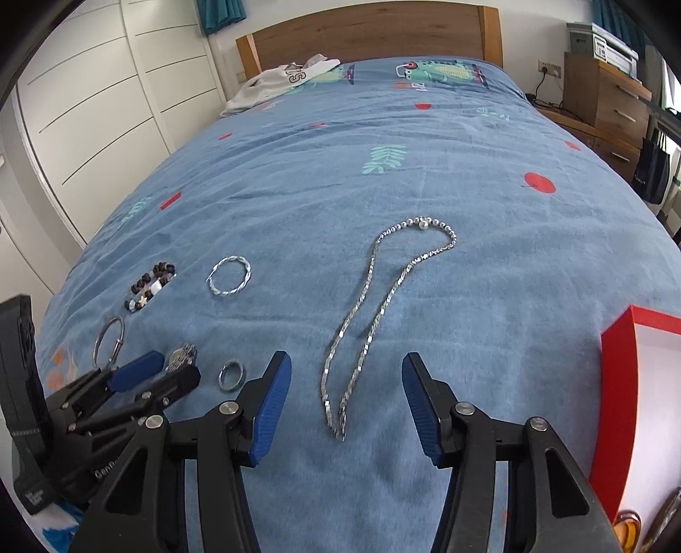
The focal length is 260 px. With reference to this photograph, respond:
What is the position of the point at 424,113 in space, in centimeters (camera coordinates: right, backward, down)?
(16.0, -43.4, -36.3)

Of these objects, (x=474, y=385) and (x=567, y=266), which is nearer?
(x=474, y=385)

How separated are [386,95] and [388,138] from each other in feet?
1.354

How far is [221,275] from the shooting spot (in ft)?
0.684

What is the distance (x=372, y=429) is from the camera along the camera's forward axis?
11.7 cm

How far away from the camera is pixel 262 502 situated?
9.8 centimetres

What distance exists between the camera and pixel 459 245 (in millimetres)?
186

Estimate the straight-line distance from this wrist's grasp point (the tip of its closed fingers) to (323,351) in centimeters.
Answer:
2.5

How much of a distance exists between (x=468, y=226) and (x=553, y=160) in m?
0.276

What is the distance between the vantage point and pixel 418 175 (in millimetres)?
262

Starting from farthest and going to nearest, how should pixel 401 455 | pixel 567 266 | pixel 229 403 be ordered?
pixel 567 266 > pixel 401 455 > pixel 229 403

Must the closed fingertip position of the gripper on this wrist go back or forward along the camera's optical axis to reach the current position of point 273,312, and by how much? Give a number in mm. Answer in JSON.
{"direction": "forward", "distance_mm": 46}

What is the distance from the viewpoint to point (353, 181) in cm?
27.0

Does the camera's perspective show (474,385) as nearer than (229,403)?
No

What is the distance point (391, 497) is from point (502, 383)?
0.083 meters

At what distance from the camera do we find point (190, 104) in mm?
1090

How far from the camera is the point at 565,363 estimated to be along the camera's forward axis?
0.114 metres

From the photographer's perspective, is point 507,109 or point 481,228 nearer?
point 481,228

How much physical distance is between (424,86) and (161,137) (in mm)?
1305

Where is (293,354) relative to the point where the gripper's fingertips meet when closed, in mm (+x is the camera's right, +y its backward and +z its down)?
(-33, -22, 2)

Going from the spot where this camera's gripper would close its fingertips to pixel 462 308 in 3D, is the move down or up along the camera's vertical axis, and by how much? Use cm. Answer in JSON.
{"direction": "up", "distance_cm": 2.5}

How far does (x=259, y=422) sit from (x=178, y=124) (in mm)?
1687

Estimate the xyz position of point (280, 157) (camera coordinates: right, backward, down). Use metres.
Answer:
(-0.101, -0.355, -0.202)

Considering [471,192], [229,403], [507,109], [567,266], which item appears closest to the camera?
[229,403]

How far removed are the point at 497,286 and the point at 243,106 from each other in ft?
4.186

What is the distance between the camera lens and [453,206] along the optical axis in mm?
218

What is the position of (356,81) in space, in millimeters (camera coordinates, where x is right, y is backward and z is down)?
(38, -828, -856)
